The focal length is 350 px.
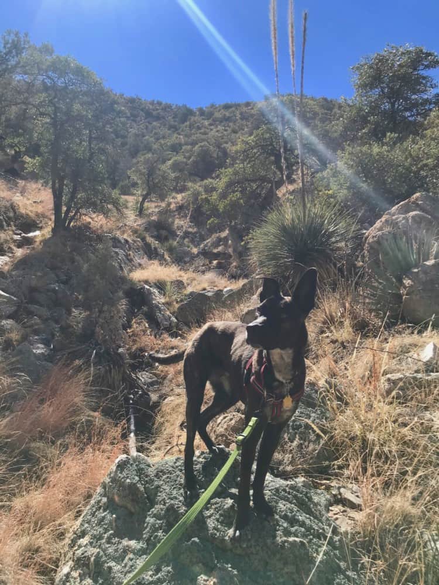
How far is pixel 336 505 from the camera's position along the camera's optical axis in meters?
2.92

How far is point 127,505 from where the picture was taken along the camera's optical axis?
8.73ft

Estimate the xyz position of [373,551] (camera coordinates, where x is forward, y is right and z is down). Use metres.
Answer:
(2.39, 1.05, 1.78)

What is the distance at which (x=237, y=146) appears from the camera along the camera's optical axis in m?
18.4

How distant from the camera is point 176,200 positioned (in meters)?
27.0

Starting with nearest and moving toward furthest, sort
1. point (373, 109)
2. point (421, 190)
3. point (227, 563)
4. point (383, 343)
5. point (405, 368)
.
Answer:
point (227, 563) → point (405, 368) → point (383, 343) → point (421, 190) → point (373, 109)

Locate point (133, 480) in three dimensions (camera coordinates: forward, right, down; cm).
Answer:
(272, -67, 147)

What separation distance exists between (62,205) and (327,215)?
1225cm

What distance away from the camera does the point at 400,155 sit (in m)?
9.62

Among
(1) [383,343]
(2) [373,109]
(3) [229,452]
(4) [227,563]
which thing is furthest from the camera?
(2) [373,109]

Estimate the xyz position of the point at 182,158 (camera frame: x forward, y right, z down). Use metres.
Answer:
(32.75, -3.43, -12.54)

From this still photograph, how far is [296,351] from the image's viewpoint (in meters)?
2.05

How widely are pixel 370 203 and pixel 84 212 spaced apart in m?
12.0

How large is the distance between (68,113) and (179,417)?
13309mm

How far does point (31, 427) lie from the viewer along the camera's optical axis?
4.96 meters

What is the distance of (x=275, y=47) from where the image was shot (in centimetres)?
684

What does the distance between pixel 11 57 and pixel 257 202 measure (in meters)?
11.6

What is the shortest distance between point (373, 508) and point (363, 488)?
0.28 m

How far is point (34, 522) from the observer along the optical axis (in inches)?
124

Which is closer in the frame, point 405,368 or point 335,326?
point 405,368

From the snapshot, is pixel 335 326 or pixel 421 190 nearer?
pixel 335 326

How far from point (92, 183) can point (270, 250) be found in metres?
10.3

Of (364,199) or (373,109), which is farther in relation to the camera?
(373,109)
